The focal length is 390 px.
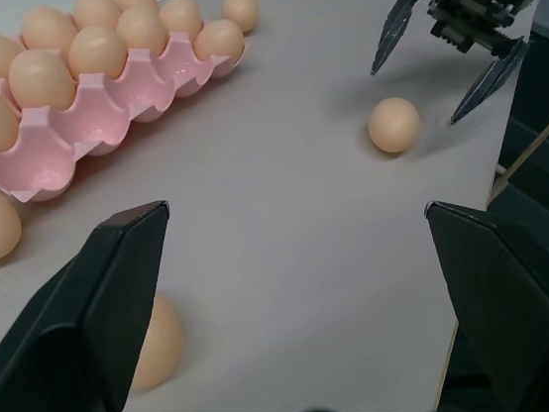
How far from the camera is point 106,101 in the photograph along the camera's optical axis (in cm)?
25.1

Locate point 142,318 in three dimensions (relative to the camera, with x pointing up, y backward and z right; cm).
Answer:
(-2.4, -8.3, -2.8)

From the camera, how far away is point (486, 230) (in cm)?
8.0

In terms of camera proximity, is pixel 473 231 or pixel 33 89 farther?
pixel 33 89

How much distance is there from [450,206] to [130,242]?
2.98 inches

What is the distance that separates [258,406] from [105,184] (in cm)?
16.7

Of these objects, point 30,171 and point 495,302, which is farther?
point 30,171

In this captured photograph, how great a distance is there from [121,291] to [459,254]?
0.07 meters

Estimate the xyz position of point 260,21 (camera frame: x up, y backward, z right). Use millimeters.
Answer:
(202, -418, -16)

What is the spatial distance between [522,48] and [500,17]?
0.03m

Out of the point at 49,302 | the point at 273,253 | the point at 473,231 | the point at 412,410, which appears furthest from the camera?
the point at 273,253

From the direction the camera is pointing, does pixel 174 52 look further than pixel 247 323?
Yes

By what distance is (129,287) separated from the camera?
74mm

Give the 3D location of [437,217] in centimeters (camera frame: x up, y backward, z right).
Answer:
(-0.3, -10.3, 4.2)

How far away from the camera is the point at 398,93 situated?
1.183 feet

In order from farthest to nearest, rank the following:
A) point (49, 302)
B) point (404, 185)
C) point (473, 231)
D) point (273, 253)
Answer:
point (404, 185), point (273, 253), point (473, 231), point (49, 302)

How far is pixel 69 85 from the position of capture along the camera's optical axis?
0.24m

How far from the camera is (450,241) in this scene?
0.313 feet

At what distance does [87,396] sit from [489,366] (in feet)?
0.25

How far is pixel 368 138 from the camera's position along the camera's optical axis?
12.58 inches

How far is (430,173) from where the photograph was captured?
0.999 ft

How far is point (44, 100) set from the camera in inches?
9.20

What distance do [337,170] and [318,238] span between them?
0.210 feet
